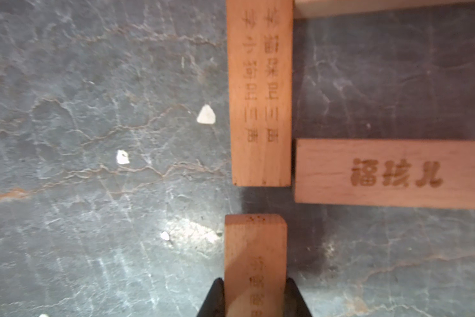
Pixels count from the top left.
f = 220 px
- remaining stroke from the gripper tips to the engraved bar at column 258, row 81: 2.6 centimetres
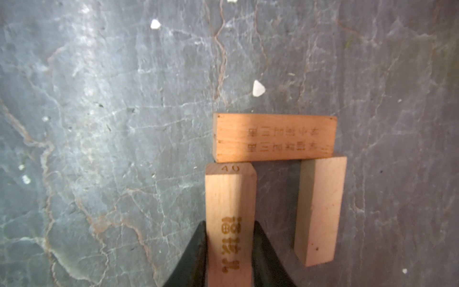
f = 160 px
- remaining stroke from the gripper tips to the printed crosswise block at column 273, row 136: 2.2 centimetres
